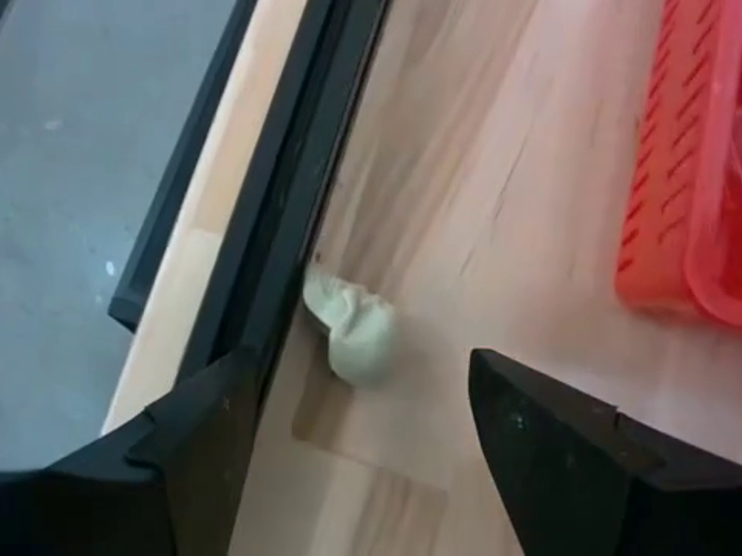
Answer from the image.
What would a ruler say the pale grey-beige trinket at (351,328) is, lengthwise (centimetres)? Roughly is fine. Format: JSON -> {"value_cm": 3}
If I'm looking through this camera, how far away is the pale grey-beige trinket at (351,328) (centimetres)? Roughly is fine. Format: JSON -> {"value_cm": 13}
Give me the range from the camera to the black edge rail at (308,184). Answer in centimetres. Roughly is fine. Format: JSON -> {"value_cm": 13}
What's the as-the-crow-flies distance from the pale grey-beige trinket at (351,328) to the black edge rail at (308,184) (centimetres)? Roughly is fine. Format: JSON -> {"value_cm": 4}
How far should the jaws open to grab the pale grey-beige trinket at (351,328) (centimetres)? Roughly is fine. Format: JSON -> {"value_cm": 2}
